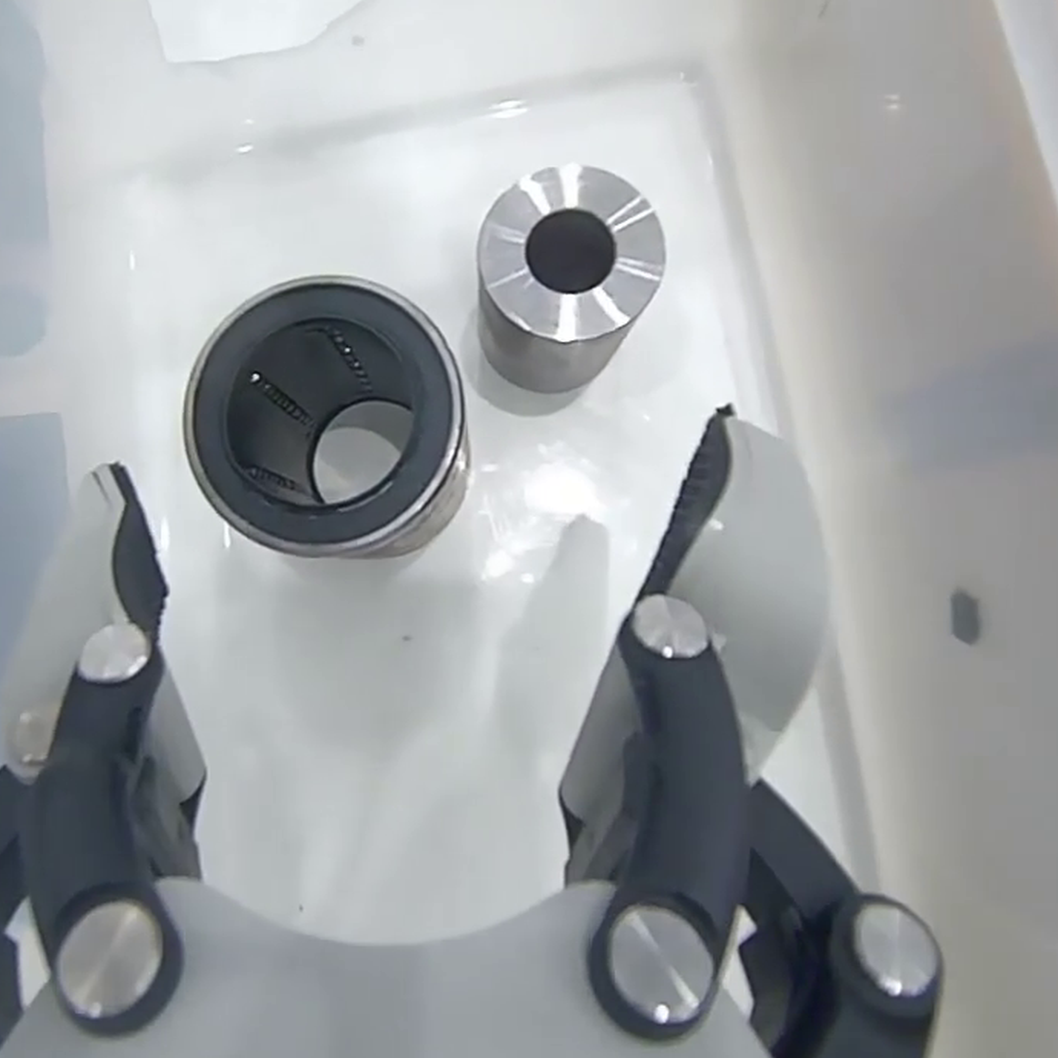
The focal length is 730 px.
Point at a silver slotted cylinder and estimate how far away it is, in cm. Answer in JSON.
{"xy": [569, 247], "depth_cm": 15.2}
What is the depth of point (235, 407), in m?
0.135
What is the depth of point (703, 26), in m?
0.188
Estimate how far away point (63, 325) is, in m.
0.201
